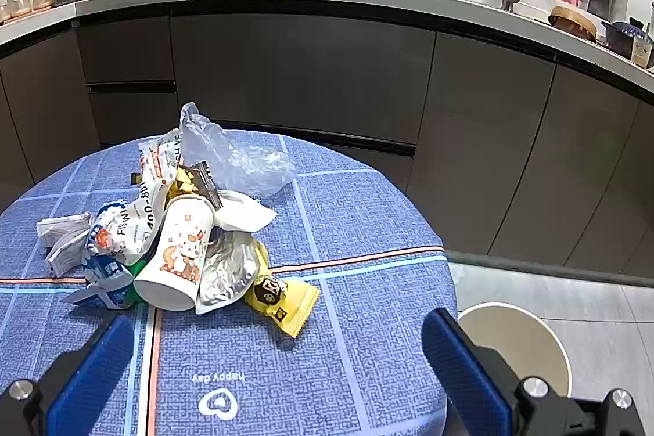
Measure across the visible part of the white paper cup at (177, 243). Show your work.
True size ≈ 9.8 cm
Edge pixels: (160, 308), (190, 195)
Size in the image = √((190 − 160)² + (308 − 195)²) = 117 px
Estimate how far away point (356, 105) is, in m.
0.863
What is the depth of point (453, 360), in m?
0.083
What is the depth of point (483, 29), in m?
0.655
